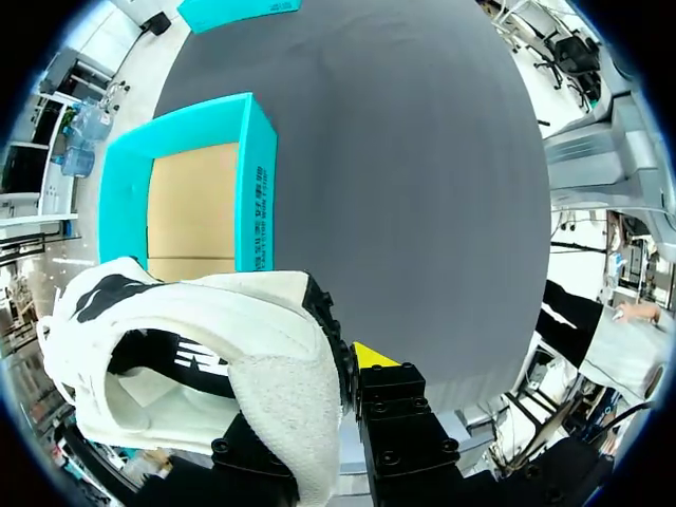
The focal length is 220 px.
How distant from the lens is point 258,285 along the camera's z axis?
10.8cm

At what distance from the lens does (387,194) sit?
1.151ft

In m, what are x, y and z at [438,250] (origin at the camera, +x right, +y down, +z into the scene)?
(0.182, -0.014, 0.366)

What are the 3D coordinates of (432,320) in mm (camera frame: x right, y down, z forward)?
(182, 117, 384)

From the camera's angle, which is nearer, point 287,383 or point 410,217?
point 287,383

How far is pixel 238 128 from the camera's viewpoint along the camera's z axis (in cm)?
27.2

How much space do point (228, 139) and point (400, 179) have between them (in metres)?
0.303

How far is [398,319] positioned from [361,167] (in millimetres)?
271

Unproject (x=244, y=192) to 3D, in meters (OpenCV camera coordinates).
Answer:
(-0.099, -0.071, 0.220)

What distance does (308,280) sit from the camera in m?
0.122

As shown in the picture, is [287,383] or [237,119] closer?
[287,383]

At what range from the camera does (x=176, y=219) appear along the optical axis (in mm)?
338

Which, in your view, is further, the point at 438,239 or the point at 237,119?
the point at 438,239

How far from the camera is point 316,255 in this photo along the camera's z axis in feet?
1.181

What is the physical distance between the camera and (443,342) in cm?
39.2

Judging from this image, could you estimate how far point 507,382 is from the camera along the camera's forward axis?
428 millimetres

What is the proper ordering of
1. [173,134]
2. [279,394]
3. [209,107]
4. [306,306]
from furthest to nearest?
[173,134] → [209,107] → [306,306] → [279,394]

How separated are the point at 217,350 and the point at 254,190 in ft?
0.736

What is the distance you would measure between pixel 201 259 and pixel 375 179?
33.4cm

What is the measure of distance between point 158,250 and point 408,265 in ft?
1.568

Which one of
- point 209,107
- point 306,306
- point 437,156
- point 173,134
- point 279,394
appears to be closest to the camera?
point 279,394

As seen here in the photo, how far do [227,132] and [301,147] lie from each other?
0.416 ft

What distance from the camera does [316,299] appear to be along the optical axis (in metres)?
0.119
